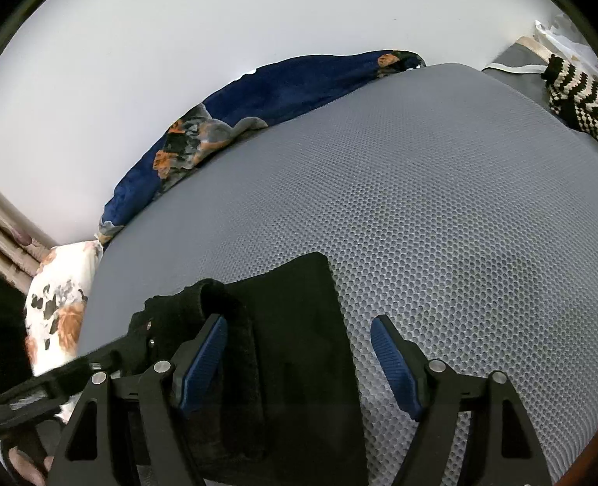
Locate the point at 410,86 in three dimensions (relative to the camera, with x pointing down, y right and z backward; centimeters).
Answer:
(-30.9, 21.8, -36.0)

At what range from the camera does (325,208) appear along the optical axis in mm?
272

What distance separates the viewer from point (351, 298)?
0.198 meters

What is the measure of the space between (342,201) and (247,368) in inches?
7.90

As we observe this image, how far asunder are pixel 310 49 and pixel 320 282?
0.521 meters

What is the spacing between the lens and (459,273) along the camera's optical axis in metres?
0.165

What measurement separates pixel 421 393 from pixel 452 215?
7.49 inches

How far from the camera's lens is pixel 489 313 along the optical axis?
5.36 inches

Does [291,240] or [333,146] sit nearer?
[291,240]

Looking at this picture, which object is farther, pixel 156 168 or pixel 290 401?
pixel 156 168

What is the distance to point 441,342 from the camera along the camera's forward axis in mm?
144

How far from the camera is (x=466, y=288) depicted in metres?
0.157

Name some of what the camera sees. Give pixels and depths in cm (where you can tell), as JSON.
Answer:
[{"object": "pants", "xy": [299, 340], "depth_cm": 19.3}, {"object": "floral pillow", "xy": [53, 313]}]

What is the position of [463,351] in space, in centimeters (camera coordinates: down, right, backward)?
(7.7, 12.1, -13.1)

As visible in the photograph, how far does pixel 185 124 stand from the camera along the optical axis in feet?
1.487

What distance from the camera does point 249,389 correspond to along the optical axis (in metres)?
0.177

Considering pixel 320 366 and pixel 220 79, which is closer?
pixel 320 366

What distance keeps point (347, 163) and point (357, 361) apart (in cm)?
24.1
